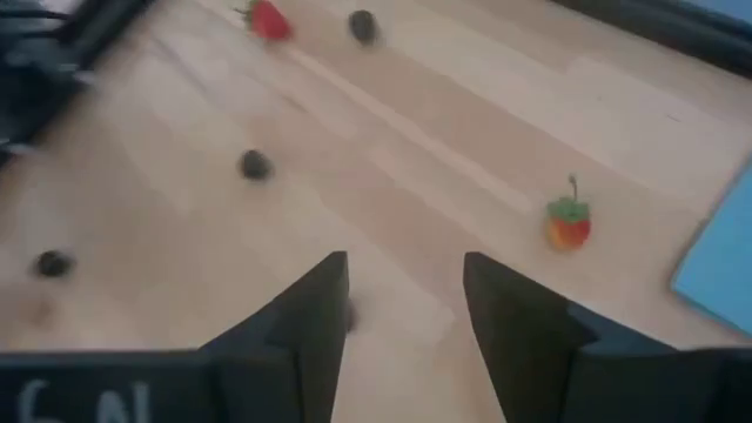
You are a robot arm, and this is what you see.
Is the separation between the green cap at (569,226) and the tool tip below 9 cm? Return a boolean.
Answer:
false
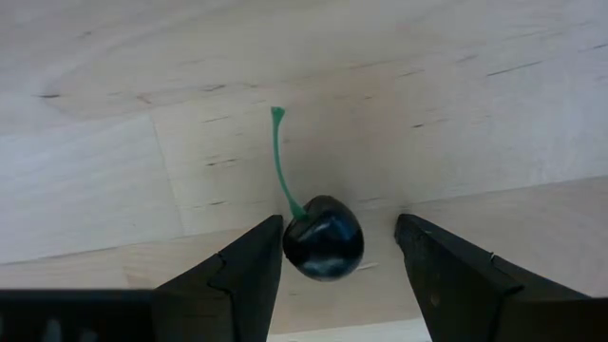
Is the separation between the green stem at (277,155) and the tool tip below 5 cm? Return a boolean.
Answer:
true
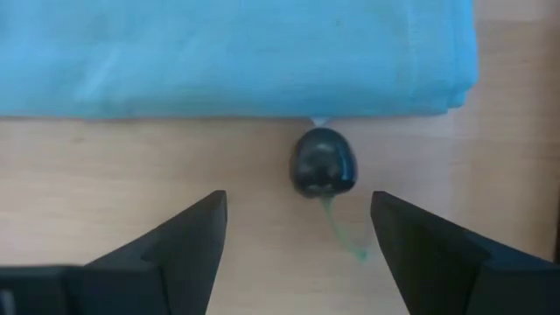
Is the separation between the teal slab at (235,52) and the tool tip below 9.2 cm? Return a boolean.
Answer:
true
